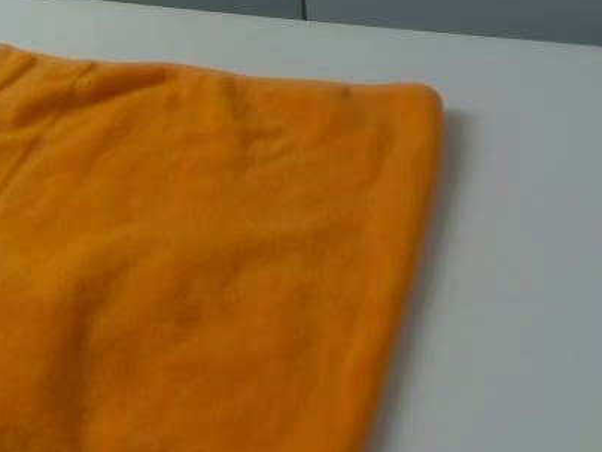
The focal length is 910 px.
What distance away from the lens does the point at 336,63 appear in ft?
1.993

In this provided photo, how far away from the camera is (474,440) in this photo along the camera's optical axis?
41.6 cm

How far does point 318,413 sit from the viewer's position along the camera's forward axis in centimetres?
42.1

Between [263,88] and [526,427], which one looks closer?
[526,427]

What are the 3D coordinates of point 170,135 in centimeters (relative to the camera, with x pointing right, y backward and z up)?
(-8.1, -56.0, 5.6)

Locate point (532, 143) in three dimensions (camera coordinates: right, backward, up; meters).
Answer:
(0.137, -0.549, 0.048)

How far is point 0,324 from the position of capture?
45.3 cm

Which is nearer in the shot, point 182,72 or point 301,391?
point 301,391

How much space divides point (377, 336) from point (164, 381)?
0.351ft

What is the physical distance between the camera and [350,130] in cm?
55.4

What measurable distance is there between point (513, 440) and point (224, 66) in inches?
12.50

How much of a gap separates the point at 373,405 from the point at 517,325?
88 millimetres

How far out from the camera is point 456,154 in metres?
0.545

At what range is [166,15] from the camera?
652 mm

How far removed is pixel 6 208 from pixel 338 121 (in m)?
0.204

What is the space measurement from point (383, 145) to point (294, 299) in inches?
4.96

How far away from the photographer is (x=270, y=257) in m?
0.490

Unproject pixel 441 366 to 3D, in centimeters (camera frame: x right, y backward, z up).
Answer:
(6.9, -44.4, -6.8)

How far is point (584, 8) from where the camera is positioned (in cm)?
74.4

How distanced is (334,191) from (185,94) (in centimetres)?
12.8

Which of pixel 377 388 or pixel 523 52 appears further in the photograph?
pixel 523 52
